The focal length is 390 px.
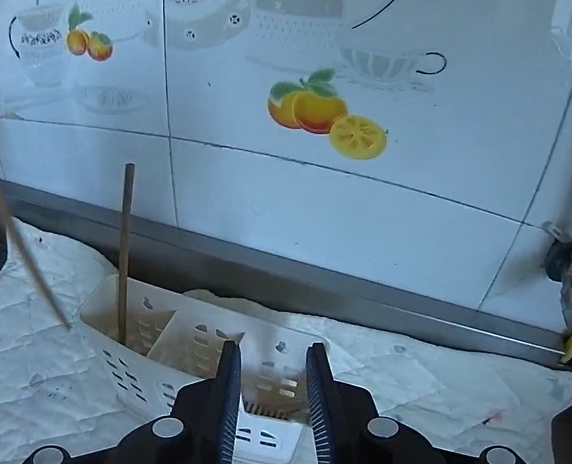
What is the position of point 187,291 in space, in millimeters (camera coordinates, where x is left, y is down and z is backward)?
(113, 68, -441)

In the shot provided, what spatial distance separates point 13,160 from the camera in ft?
1.518

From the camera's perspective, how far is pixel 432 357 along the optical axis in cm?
36.0

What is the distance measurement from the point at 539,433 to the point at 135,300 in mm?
470

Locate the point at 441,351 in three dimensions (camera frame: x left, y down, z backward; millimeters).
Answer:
(-153, 115, -353)

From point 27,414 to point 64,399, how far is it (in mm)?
50

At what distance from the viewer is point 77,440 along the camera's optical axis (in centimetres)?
31.8

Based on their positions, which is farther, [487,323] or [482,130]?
[487,323]

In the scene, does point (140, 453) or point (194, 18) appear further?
point (194, 18)

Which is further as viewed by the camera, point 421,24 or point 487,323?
point 487,323

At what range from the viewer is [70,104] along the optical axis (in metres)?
0.375

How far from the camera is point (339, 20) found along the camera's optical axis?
258 mm

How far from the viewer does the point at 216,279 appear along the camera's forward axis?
0.419m

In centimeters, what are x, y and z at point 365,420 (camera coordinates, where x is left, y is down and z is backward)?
(-1.9, 4.4, -8.3)

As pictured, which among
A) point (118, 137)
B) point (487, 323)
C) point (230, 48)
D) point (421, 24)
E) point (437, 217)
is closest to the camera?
point (421, 24)

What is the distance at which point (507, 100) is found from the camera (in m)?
0.247

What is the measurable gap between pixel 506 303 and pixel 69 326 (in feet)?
1.648

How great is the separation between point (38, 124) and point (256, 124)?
296 mm

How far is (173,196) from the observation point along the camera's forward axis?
40.5cm

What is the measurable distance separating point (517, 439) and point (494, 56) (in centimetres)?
39.3

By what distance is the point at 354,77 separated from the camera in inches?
10.99

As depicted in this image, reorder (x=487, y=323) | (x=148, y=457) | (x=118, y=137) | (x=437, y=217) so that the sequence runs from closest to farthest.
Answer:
1. (x=148, y=457)
2. (x=437, y=217)
3. (x=487, y=323)
4. (x=118, y=137)

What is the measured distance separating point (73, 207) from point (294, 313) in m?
0.307
